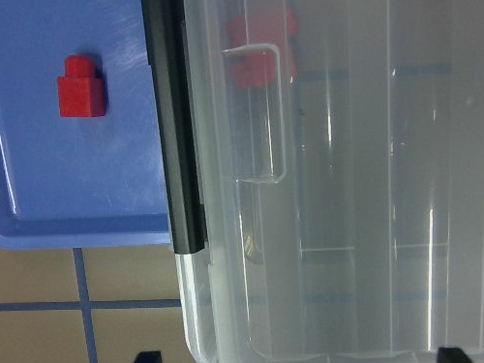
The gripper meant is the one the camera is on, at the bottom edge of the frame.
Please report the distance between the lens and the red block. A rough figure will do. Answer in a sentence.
I'd say 420 millimetres.

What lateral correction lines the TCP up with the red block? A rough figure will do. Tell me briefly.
From here, 184 millimetres to the left.

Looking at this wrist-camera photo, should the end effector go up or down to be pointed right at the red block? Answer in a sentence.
Camera frame says up.

